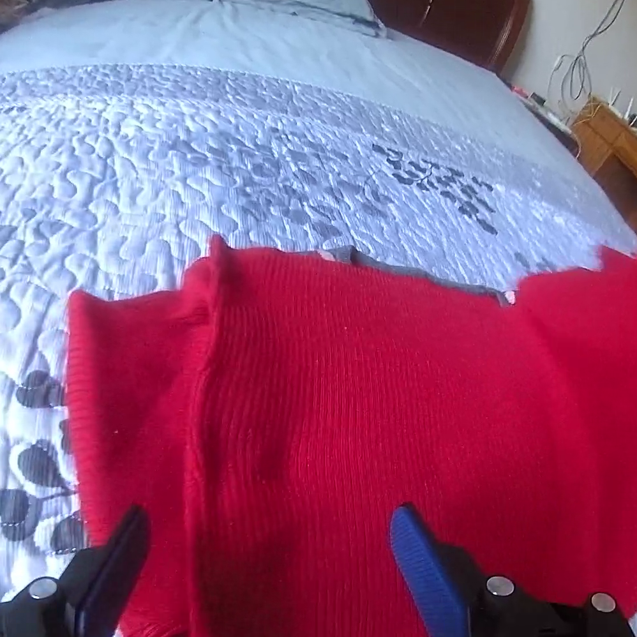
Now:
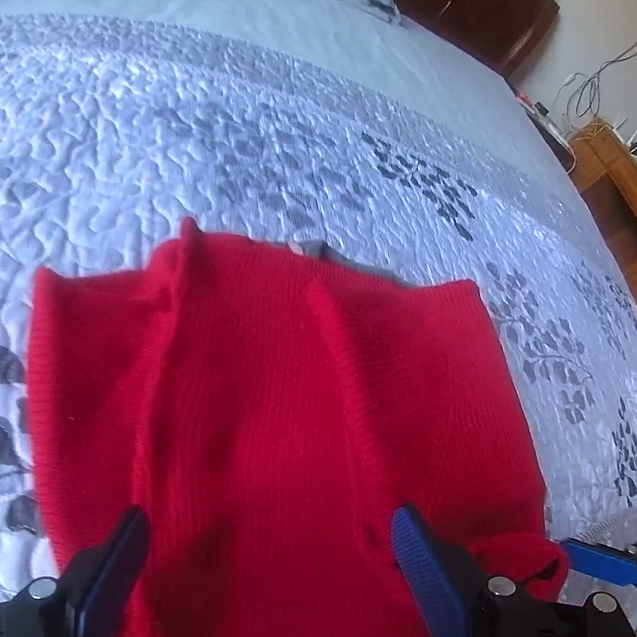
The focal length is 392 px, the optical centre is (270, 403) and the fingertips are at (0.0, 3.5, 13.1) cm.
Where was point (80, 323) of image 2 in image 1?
[119, 343]
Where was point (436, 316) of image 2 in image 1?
[475, 311]
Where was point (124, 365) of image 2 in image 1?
[166, 381]
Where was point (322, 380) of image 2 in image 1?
[371, 379]
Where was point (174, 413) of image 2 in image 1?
[222, 424]
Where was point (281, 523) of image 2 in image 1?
[345, 528]
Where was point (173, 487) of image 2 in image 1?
[227, 499]
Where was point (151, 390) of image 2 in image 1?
[196, 401]
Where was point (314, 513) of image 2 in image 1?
[378, 516]
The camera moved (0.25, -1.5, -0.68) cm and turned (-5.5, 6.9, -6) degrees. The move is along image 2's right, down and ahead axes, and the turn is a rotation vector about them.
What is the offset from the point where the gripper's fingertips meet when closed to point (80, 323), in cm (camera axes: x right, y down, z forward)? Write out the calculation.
Match in image 1: (119, 343)
Lens distortion: significant, but it mostly cancels in the depth
Corrected for the turn = (119, 343) rotated by (5.5, -6.9, 6) degrees = (68, 280)
Shift in y = 280 - 323 = -43 px
Pixels from centre = 280 - 403 = -123 px
Depth = (focal length * move down - pixels from centre * move ahead) / shift = (392 * (-1.5) - (-123) * (-0.68)) / (-43) = (-588 - 83.64) / (-43) = -671.64 / (-43) = 15.6 cm
Right of the camera: about -8.4 cm
Down from the camera: about -3.5 cm
From the fingertips = (right, down, depth) - fingertips = (-8.4, -3.5, 15.6) - (0.0, 3.5, 13.1) = (-8.4, -7.0, 2.5) cm
Between the fingers? no
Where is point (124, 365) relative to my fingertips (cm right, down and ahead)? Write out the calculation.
Match in image 1: (166, 381)
Lens distortion: small
Corrected for the turn = (166, 381) rotated by (5.5, -6.9, 6) degrees = (117, 327)
Shift in y = 327 - 365 = -38 px
Pixels from centre = 327 - 403 = -76 px
Depth = (focal length * move down - pixels from centre * move ahead) / shift = (392 * (-1.5) - (-76) * (-0.68)) / (-38) = (-588 - 51.68) / (-38) = -639.68 / (-38) = 16.8 cm
Right of the camera: about -6.6 cm
Down from the camera: about -1.7 cm
From the fingertips = (right, down, depth) - fingertips = (-6.6, -1.7, 16.8) - (0.0, 3.5, 13.1) = (-6.6, -5.2, 3.7) cm
Between the fingers? no
